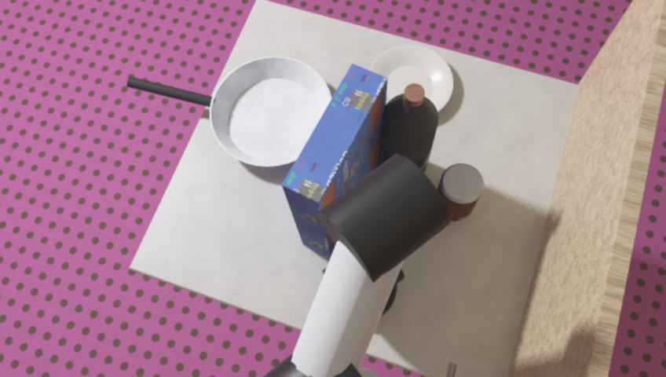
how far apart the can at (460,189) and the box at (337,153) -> 28.6 cm.
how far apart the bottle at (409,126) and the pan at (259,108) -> 41.3 cm.
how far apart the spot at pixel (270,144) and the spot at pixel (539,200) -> 52.4 cm.
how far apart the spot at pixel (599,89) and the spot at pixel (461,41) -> 134.5 cm.
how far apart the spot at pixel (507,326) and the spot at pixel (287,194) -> 47.7 cm.
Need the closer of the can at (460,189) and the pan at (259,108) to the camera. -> The can.
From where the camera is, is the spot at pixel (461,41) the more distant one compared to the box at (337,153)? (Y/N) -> Y.
